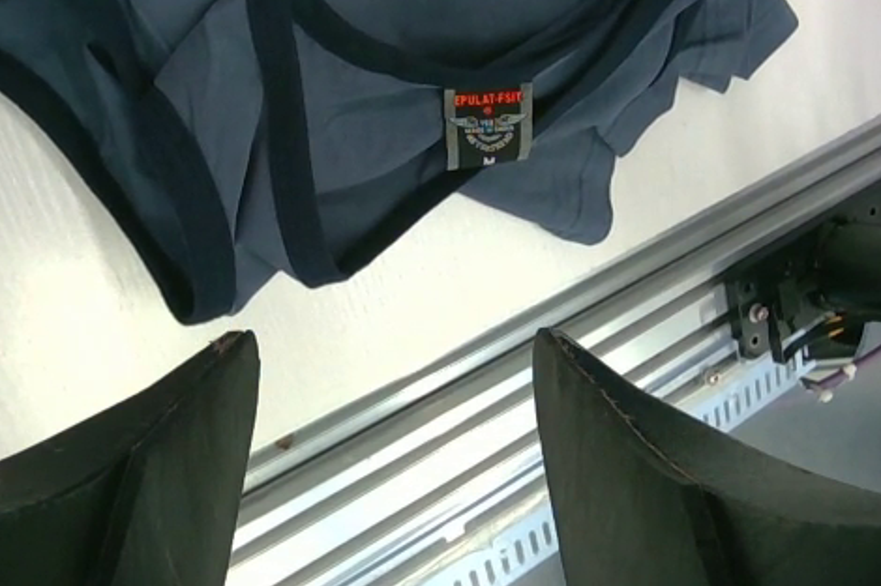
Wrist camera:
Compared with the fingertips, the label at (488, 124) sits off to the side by 1.7 inches to the right.
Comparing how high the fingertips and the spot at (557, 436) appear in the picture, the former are higher.
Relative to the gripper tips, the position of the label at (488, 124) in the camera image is higher.
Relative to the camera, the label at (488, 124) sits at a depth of 13.3 inches.
